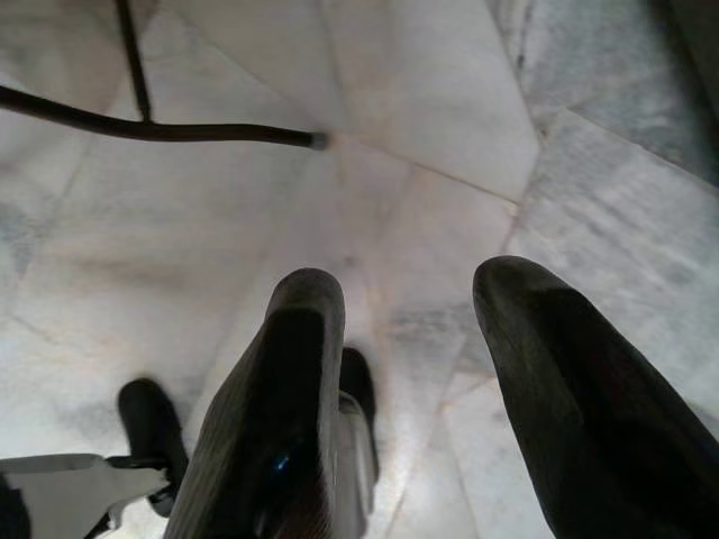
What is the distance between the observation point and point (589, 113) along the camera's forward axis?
0.67m

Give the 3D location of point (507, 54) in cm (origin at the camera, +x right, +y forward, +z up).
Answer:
(22.4, 68.3, 31.7)

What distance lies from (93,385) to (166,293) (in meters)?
0.17

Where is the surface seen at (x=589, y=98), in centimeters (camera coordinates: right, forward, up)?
(34.4, 67.3, 24.7)

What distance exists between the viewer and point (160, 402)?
634 mm

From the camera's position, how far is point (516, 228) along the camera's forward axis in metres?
0.66

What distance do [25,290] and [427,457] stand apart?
0.64m

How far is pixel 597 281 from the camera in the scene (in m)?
0.65

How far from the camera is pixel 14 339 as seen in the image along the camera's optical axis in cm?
66.6

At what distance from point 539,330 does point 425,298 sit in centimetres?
58.1

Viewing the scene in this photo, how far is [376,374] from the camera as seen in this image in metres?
0.64

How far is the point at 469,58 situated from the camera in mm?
684

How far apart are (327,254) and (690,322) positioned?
1.731ft

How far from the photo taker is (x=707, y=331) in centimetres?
63.7

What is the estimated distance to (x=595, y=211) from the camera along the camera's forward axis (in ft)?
2.15

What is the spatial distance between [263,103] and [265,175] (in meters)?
0.11

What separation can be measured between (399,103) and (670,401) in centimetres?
66.8

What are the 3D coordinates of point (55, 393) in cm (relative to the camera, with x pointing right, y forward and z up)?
(-44.5, 65.6, -19.1)
